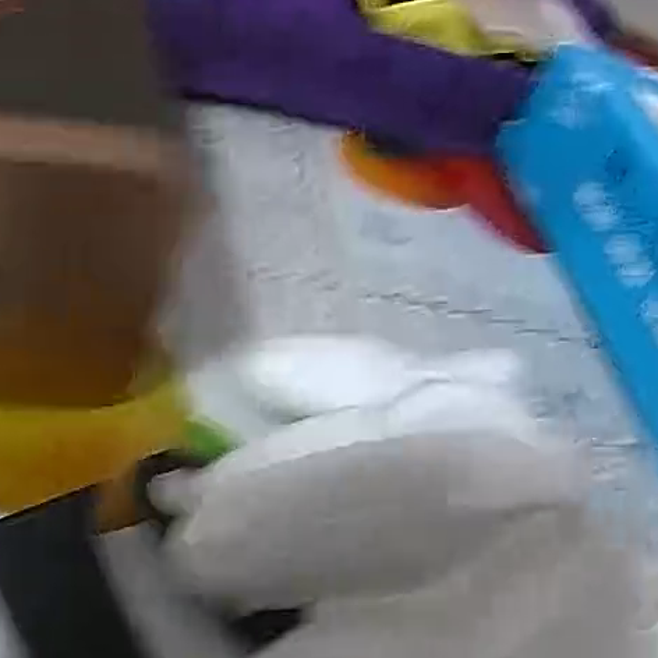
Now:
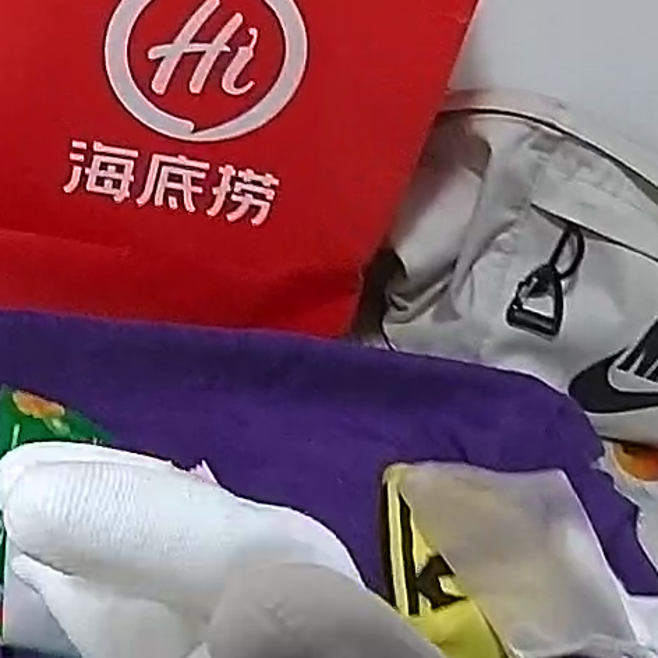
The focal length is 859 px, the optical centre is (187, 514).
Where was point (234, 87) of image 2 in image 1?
out of view
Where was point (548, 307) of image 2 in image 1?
out of view
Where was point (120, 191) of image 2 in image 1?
out of view
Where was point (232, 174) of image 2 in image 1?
out of view
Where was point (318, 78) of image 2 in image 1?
out of view
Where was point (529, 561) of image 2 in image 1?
out of view
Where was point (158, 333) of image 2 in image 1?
out of view
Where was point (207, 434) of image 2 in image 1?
out of view
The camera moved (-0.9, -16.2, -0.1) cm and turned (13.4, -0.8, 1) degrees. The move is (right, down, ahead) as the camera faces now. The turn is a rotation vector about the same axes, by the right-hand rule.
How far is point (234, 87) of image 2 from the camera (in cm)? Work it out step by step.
Same point in image 1: out of view, so can't triangulate
Depth by eye ~ 33.5 cm
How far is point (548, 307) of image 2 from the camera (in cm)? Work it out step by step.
Same point in image 1: out of view, so can't triangulate
Depth by eye ~ 43.4 cm
